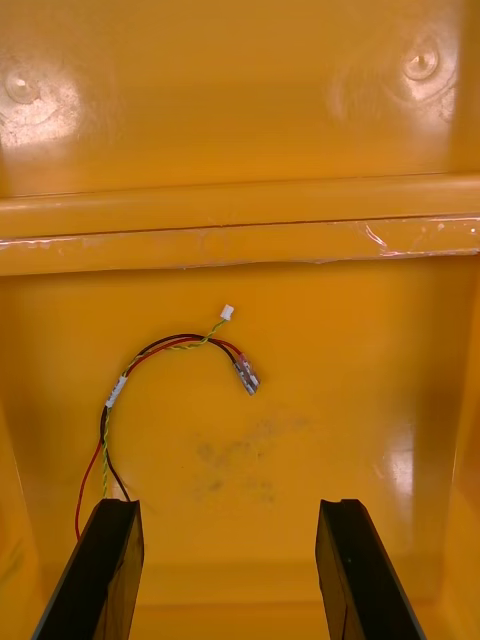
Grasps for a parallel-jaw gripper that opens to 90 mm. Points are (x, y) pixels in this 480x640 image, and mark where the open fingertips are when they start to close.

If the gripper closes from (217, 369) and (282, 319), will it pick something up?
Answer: No

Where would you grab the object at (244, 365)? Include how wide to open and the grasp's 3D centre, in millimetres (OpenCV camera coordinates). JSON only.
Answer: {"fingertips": [[222, 390], [273, 358]], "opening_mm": 39, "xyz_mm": [10, 34, 247]}

